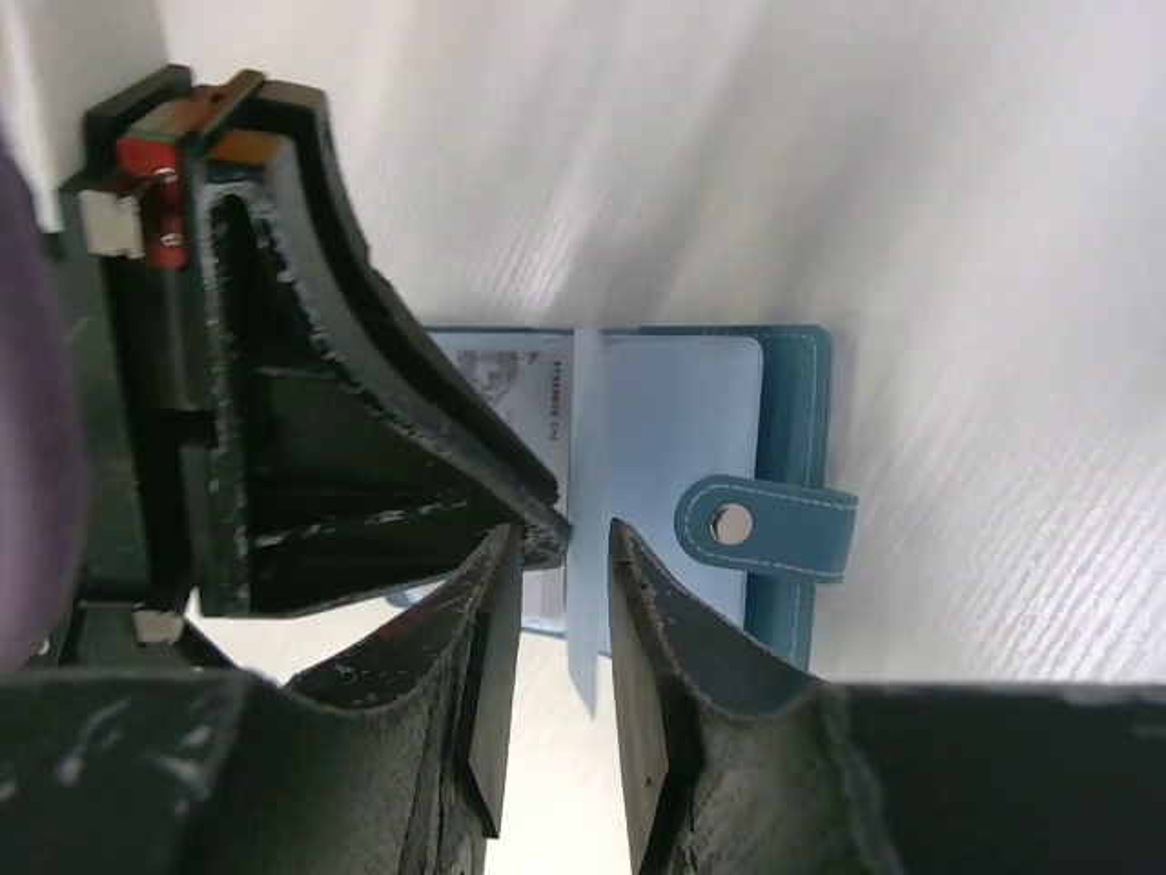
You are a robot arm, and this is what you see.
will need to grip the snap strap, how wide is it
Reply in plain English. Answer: Probably around 0.022 m.
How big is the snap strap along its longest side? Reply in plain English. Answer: That's around 0.044 m.
